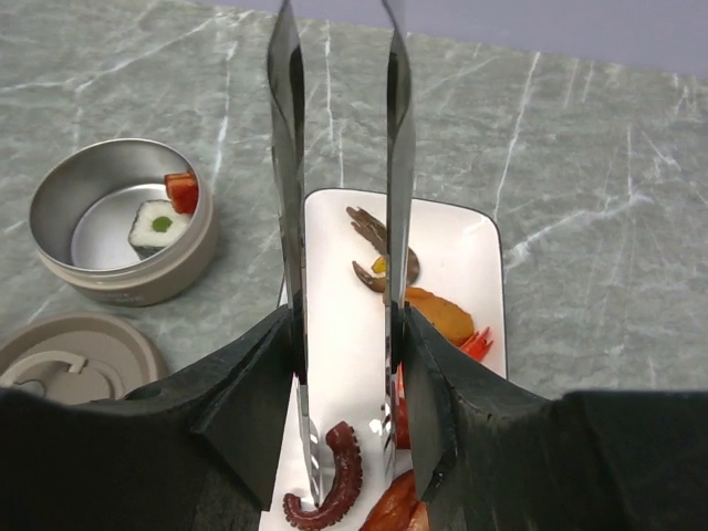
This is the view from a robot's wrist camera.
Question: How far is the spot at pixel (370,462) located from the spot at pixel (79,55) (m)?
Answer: 0.463 metres

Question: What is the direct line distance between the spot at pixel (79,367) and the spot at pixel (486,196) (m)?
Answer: 0.336 metres

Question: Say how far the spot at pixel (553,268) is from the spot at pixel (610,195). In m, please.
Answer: 0.107 metres

